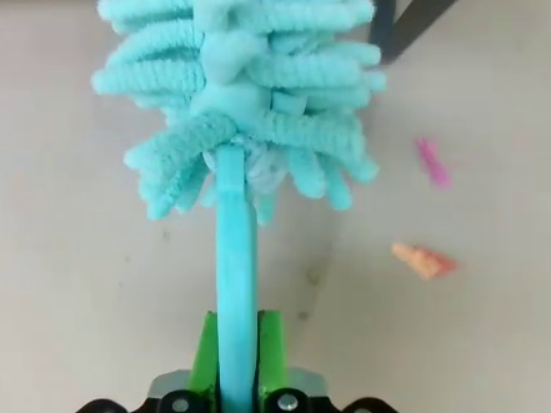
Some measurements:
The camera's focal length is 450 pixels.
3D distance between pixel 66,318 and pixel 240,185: 19cm.
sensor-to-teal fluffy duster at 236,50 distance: 9cm.
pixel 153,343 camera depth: 24cm.
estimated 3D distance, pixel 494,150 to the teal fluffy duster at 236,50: 17cm.
